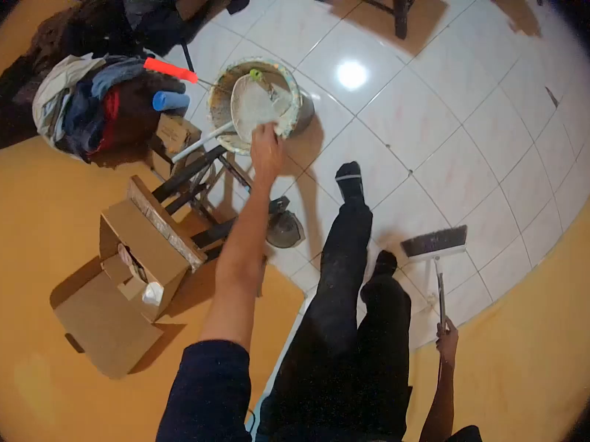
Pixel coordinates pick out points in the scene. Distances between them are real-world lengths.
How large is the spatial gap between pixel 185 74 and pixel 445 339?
96.7 cm

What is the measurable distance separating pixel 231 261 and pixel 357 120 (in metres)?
0.709

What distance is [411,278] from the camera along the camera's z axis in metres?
0.924

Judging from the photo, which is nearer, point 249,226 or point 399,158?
point 249,226

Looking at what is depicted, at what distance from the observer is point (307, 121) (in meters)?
0.812

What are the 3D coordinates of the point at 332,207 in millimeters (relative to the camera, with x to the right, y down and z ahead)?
(149, -55, 900)

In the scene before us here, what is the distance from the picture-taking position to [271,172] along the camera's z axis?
46.2 centimetres

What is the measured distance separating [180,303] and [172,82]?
3.163 feet

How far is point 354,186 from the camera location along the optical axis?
0.854m

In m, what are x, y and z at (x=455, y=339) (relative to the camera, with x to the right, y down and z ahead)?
(0.425, 0.301, 0.422)

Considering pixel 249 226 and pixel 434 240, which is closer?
pixel 249 226

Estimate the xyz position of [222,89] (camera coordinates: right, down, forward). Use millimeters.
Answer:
(-209, -389, 565)

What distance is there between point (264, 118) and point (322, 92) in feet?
0.905

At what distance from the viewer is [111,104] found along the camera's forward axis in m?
0.564

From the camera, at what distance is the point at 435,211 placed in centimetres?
77.4

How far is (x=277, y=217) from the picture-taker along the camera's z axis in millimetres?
952

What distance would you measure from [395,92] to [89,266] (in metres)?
1.188

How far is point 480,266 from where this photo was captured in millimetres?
798

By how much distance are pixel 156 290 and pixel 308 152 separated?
0.738m

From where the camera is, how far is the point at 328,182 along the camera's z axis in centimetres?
87.7
